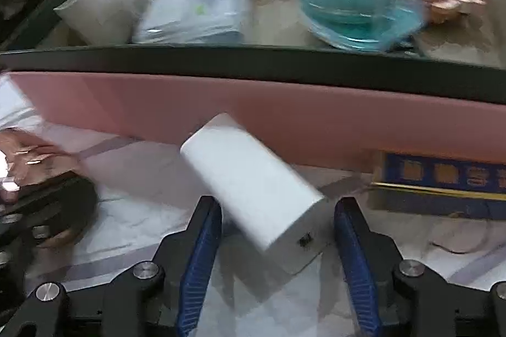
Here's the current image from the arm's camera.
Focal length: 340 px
<question>How long do you think the white cube charger at [270, 203] is? Report lengths in centimetres. Round it. Digits only.</question>
<answer>6</answer>
